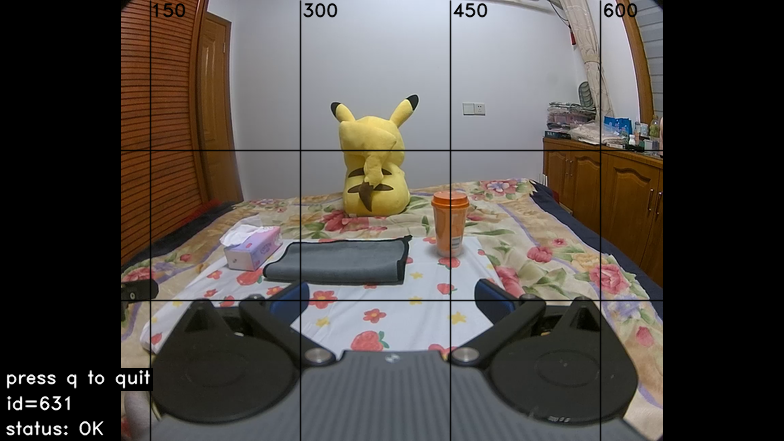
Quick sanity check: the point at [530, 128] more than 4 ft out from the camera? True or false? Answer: true
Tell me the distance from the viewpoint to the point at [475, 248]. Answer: 1.9 ft
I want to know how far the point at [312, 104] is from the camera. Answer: 5.6 ft
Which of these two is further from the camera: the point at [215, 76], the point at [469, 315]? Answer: the point at [215, 76]
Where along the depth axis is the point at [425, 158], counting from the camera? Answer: 6.0 ft
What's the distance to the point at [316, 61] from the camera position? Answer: 5.2 ft
